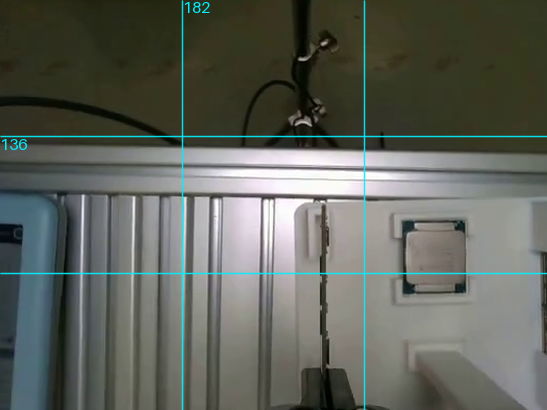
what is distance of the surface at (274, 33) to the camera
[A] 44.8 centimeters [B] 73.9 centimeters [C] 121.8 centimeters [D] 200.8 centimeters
[C]

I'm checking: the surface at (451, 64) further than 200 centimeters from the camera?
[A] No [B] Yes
[A]

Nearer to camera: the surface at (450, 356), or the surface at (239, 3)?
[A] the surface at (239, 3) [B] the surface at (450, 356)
[B]

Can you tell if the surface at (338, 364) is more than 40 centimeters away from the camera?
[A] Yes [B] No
[B]

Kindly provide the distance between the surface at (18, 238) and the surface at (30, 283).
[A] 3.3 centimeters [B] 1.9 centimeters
[A]

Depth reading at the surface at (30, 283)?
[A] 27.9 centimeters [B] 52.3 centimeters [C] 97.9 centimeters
[A]

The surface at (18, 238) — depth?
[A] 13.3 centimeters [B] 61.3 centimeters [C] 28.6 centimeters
[C]

